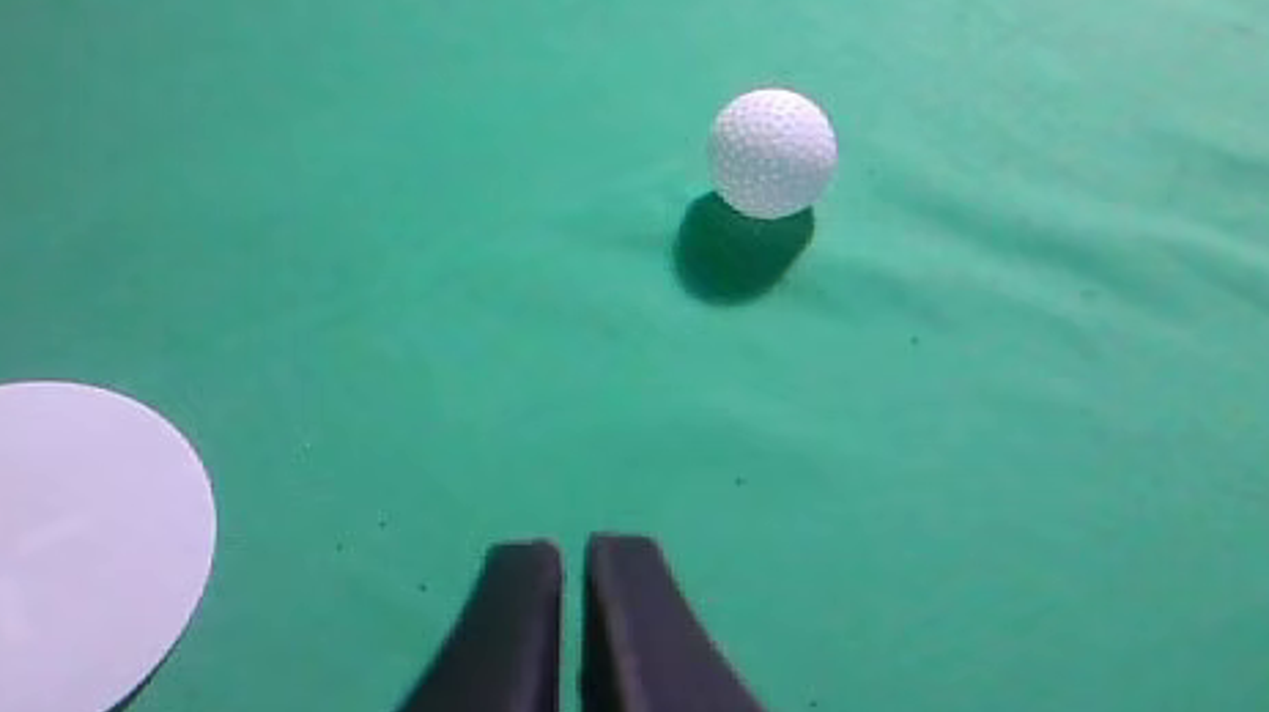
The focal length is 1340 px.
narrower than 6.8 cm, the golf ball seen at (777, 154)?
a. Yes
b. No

a

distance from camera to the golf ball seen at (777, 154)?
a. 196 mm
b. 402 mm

b

